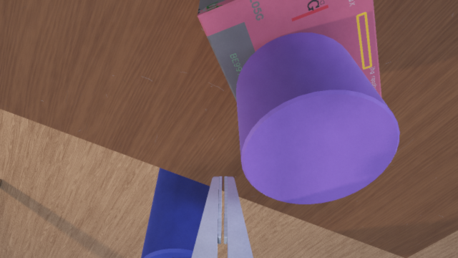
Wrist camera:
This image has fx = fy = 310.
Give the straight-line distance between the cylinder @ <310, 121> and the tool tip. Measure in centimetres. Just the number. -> 5.9
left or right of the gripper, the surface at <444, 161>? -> right
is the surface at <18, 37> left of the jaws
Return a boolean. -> True
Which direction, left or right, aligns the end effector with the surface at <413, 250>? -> right
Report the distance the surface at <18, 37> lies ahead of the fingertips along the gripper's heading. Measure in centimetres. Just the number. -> 10.6
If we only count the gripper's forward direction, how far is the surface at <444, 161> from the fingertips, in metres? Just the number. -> 0.112
